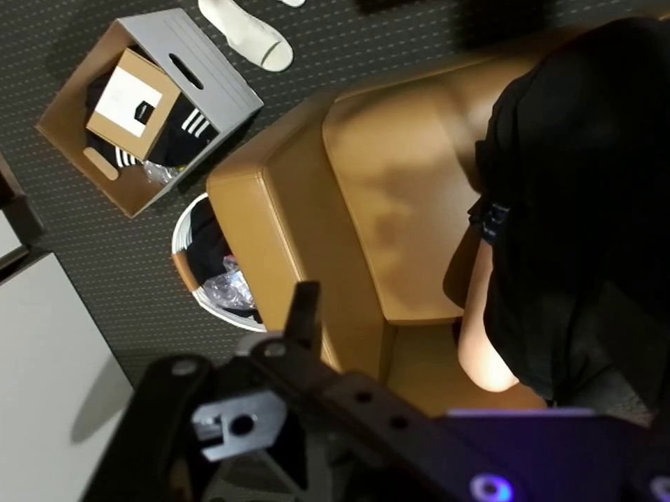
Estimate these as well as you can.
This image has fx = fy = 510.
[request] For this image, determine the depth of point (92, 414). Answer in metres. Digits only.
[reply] 2.04
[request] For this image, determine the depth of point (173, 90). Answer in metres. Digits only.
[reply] 1.32
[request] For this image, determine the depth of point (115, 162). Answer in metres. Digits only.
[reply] 1.47
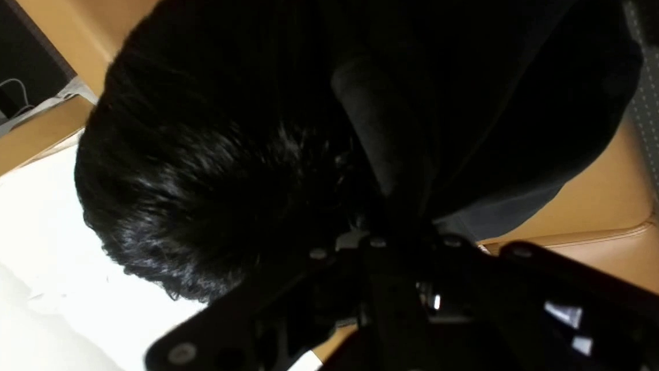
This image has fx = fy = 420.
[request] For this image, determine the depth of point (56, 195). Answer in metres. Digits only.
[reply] 1.35
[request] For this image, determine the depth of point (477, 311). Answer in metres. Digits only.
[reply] 0.10
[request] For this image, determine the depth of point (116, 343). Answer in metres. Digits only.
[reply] 2.08
